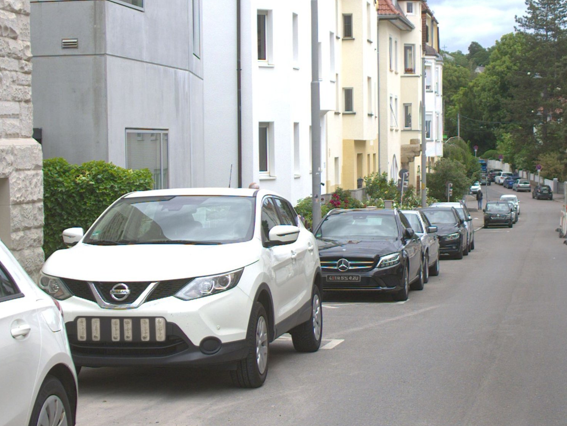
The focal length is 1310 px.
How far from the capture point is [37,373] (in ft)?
18.8

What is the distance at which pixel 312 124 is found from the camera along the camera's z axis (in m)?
39.4

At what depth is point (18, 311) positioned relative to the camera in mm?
5822

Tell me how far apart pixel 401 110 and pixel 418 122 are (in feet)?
13.5

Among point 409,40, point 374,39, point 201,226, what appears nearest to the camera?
point 201,226

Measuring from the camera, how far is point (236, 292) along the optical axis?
9.64 m

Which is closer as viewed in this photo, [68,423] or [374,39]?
[68,423]

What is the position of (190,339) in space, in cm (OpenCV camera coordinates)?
(-67, 90, 942)

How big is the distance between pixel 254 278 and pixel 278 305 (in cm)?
83

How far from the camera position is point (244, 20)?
3606cm

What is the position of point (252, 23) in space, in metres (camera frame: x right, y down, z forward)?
(-0.84, -5.18, 36.04)

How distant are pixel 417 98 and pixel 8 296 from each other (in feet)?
225

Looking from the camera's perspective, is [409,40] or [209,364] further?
[409,40]

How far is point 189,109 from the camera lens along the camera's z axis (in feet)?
87.8

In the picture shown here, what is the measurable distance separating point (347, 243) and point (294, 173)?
17.2 m

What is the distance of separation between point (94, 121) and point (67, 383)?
1639 cm

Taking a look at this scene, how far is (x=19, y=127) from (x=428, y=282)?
32.1ft

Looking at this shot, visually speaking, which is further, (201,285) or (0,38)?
(0,38)

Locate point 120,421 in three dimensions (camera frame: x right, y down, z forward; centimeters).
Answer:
(-111, 140, 884)

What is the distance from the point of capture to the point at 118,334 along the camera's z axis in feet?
31.5

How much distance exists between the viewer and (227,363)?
9571 mm

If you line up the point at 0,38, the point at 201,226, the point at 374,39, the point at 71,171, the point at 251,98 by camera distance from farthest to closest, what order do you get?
the point at 374,39 → the point at 251,98 → the point at 71,171 → the point at 0,38 → the point at 201,226

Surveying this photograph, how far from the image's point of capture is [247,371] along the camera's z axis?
9.83 metres
